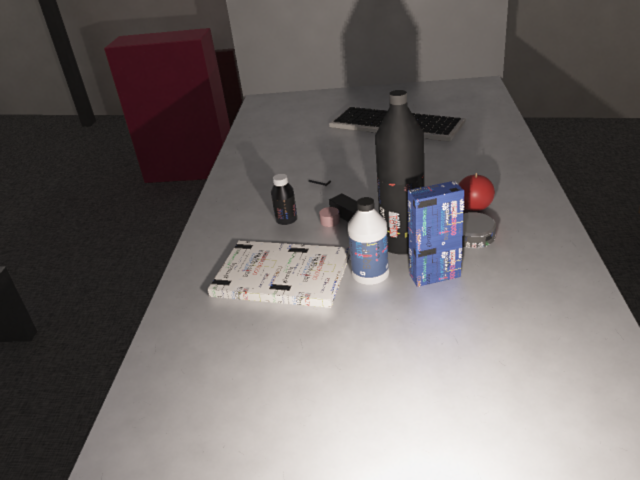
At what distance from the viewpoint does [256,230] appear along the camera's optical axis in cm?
128.6

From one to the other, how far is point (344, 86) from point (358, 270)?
105.2cm

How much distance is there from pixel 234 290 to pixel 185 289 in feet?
0.366

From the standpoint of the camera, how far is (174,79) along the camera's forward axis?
2873 mm

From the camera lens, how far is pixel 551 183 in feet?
4.342

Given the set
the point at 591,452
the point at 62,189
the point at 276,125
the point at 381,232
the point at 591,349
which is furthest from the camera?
the point at 62,189

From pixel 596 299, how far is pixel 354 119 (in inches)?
35.70

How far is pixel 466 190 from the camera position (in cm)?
122.3

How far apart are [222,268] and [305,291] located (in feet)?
0.616

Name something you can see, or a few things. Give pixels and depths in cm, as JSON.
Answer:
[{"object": "cylinder", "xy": [329, 217], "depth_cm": 125.4}, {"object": "can", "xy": [477, 230], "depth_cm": 113.8}]

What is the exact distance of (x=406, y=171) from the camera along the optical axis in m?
1.057

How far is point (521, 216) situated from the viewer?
1.226 meters

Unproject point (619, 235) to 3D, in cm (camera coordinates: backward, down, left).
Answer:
(-238.9, -1.8, -120.7)

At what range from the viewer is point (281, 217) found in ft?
4.210

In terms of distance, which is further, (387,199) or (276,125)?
(276,125)

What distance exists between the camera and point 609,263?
2.249m

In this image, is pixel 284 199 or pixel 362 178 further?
pixel 362 178

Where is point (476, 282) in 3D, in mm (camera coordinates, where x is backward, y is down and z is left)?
(-1064, 76, -281)
